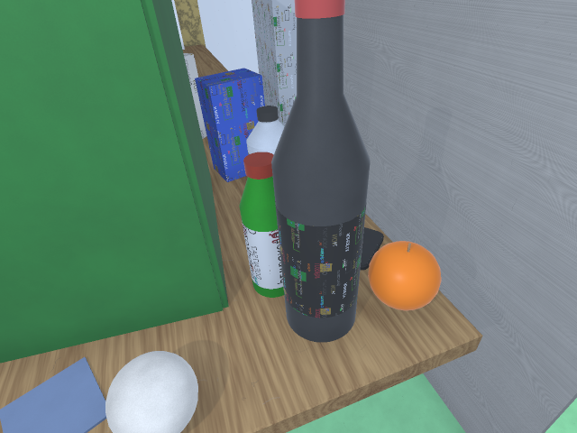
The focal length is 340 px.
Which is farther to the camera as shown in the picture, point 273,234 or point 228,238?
point 228,238

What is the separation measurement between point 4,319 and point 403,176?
2.934ft

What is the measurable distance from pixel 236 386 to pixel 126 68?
0.908 ft

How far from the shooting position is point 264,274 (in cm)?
37.7

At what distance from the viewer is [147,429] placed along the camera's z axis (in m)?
0.246

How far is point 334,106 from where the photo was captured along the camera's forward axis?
0.227 m

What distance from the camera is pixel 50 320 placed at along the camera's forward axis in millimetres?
335

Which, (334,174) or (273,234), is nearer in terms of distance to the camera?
(334,174)

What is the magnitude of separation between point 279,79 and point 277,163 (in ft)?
0.948

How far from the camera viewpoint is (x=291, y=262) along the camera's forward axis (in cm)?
29.6

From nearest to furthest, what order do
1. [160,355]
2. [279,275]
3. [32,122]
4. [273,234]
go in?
[32,122] < [160,355] < [273,234] < [279,275]

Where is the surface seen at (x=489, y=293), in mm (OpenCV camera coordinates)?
(449, 173, 771)

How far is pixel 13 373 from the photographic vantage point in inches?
13.40

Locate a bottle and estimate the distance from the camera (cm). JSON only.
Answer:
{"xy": [261, 225], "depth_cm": 33.5}

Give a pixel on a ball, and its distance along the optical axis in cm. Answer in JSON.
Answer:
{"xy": [152, 395], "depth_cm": 25.0}

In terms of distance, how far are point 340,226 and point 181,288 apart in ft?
0.612

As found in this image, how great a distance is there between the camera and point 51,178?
25.8 cm

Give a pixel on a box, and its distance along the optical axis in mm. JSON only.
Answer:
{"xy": [230, 116], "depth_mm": 555}

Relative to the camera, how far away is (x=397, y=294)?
340 millimetres

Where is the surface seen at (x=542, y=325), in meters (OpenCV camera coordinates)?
(0.488, 0.209, 0.662)
